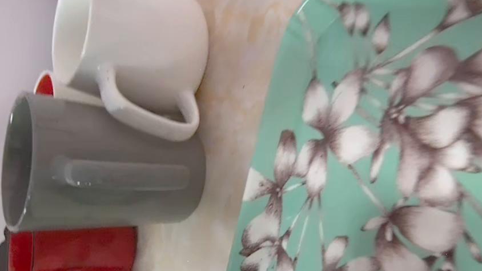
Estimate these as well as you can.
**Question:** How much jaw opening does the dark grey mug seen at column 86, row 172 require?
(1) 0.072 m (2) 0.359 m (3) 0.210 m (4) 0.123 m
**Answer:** 1

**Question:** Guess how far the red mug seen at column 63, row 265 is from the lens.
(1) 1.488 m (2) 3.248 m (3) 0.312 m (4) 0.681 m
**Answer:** 3

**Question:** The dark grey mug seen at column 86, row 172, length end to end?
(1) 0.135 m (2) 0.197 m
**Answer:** 1

